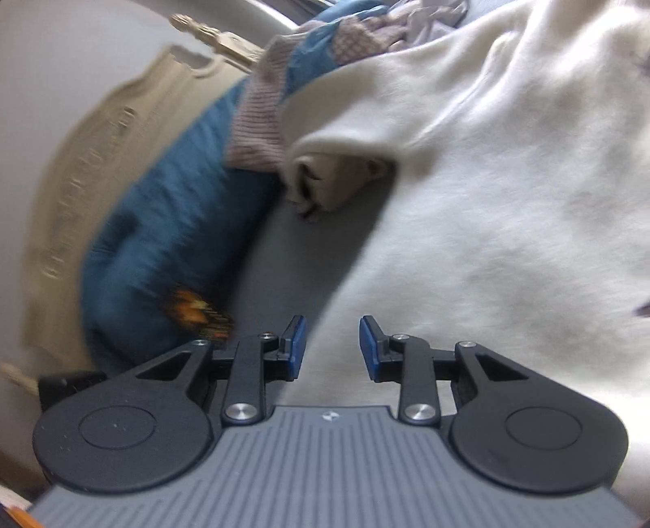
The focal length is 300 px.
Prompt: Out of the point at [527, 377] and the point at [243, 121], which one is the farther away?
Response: point at [243, 121]

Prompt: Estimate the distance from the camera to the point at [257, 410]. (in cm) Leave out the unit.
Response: 6.1

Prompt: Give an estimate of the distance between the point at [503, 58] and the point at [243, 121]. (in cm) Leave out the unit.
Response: 47.4

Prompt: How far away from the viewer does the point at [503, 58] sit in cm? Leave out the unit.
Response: 19.0

